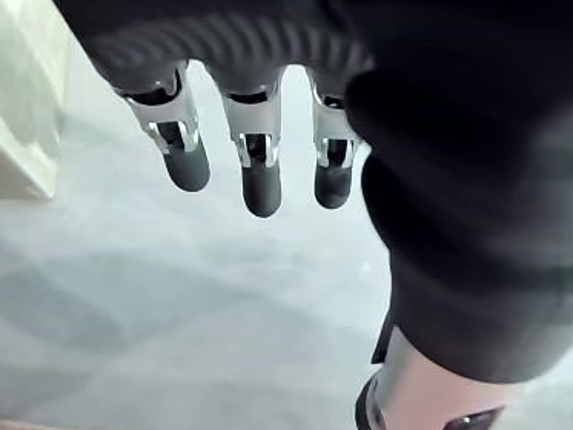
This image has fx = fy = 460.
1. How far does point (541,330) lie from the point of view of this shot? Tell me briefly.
Depth: 0.066 metres.
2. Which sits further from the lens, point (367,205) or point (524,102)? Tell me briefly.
Point (367,205), I'd say.
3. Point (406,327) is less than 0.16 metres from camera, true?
yes
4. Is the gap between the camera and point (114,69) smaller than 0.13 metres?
yes
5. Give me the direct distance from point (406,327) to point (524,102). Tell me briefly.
Looks like 0.046 metres.
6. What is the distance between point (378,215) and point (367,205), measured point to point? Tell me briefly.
Just about 0.004 metres.
